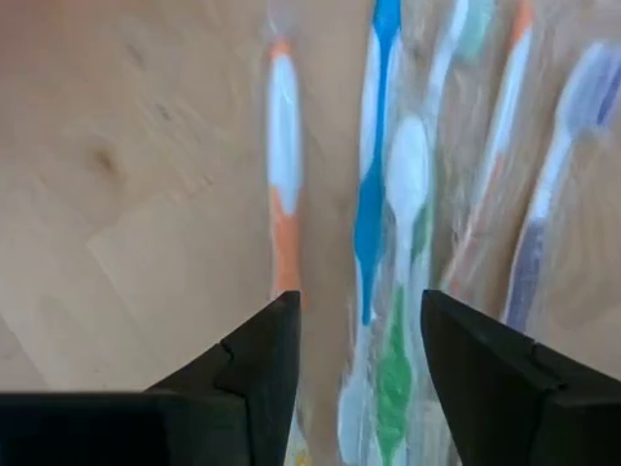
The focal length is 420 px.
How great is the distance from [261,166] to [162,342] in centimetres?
7.8

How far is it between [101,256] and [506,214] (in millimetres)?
153

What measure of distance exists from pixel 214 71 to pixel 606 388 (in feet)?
0.503

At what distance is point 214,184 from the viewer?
159mm

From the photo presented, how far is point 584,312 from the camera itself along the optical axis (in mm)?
147

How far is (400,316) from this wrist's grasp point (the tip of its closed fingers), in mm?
46

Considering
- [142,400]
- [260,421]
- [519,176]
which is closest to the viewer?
[142,400]

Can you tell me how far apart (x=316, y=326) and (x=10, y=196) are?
0.131 meters

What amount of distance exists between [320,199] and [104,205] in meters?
0.084

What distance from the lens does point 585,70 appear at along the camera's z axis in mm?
143

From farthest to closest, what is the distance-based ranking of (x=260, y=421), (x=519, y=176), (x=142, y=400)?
(x=519, y=176)
(x=260, y=421)
(x=142, y=400)

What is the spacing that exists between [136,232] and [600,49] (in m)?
0.182

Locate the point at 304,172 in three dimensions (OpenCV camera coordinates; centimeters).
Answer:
(-0.2, -2.2, 15.6)

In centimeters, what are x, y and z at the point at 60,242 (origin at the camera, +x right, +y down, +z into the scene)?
(-9.8, 0.4, 16.5)

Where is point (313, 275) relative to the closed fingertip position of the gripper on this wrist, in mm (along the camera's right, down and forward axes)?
(-12, -3, 47)

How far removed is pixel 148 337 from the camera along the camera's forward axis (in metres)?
0.162

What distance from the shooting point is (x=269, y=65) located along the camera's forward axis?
15.6 cm

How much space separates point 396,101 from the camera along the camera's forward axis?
150mm

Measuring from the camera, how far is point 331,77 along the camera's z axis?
6.11 inches

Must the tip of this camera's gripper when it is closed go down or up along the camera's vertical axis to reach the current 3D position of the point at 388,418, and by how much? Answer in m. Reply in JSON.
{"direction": "down", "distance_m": 0.049}

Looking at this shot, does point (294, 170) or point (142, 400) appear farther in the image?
point (294, 170)

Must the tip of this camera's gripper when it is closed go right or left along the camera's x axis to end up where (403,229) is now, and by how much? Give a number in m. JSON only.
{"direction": "right", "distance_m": 0.020}

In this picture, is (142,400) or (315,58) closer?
(142,400)

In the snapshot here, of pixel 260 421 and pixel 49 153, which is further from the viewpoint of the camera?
pixel 49 153

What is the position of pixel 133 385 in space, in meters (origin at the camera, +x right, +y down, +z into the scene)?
(-0.069, 0.059, 0.162)

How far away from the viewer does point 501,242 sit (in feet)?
0.485

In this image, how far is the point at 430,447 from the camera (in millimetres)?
148
